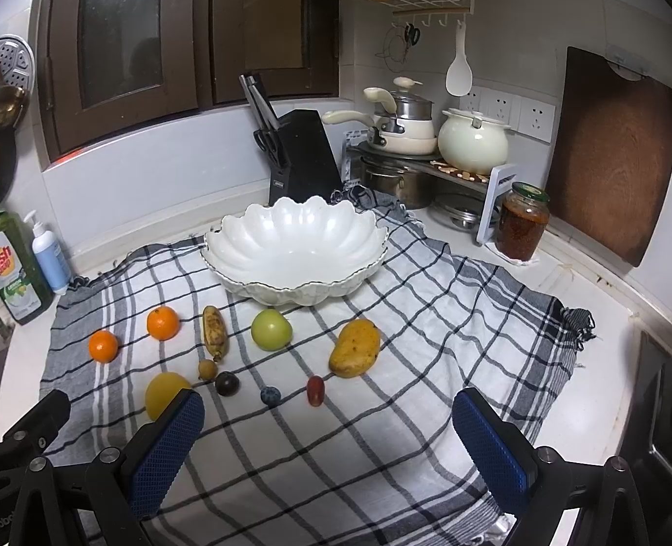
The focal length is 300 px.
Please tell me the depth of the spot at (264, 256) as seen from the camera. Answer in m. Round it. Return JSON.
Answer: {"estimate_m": 0.52}
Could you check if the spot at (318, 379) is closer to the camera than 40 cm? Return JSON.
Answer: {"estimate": true}
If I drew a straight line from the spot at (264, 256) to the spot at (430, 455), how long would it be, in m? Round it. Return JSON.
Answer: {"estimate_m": 0.41}
